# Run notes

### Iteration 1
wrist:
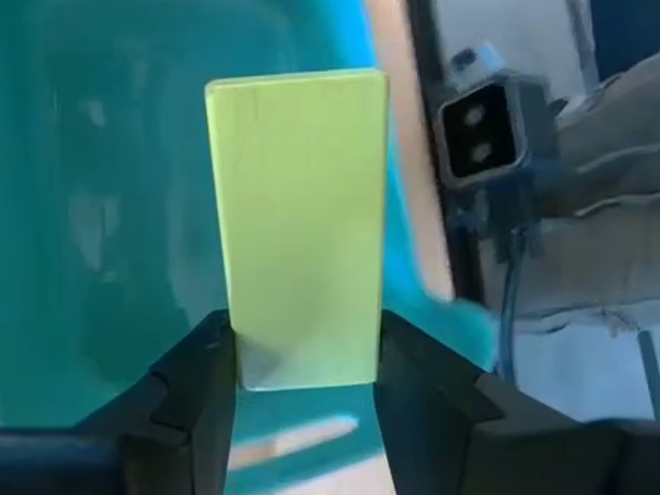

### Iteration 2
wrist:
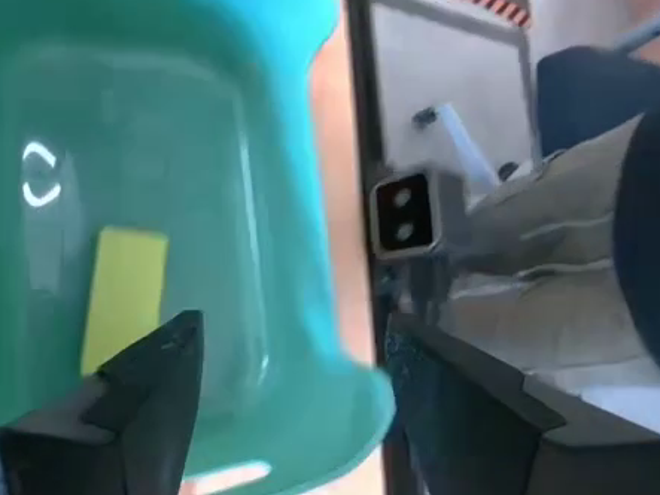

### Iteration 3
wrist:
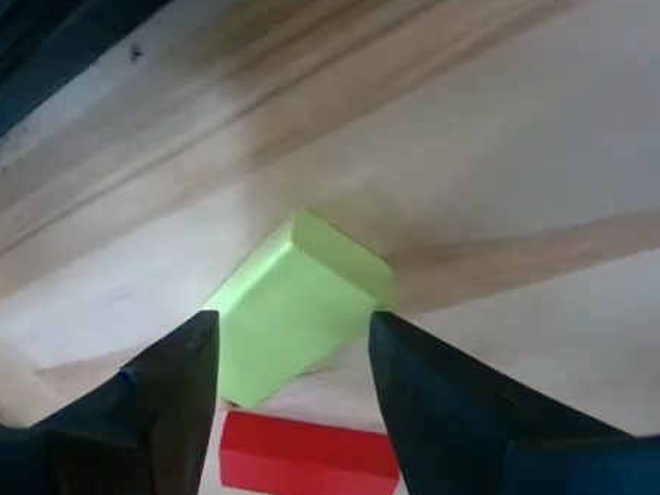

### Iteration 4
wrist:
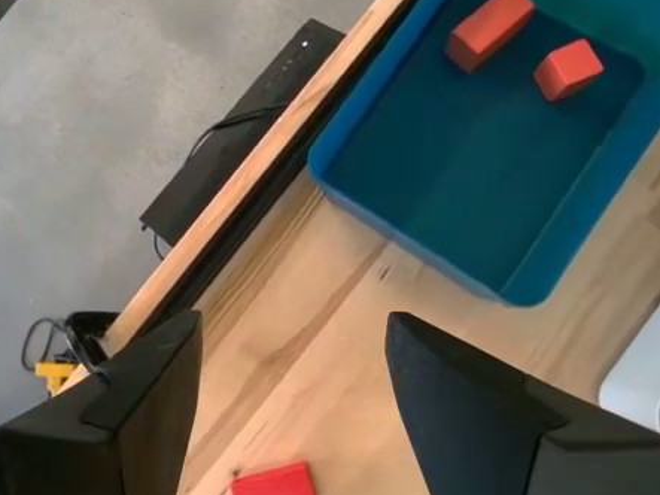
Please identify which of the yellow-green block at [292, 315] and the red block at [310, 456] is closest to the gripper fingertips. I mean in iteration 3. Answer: the yellow-green block
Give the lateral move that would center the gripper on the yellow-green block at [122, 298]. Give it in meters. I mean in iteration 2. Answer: left 0.068 meters
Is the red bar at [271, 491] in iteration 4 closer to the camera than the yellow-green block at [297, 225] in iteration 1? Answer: no
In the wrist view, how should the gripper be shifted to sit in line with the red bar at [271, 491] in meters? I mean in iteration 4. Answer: left 0.001 meters, then down 0.242 meters
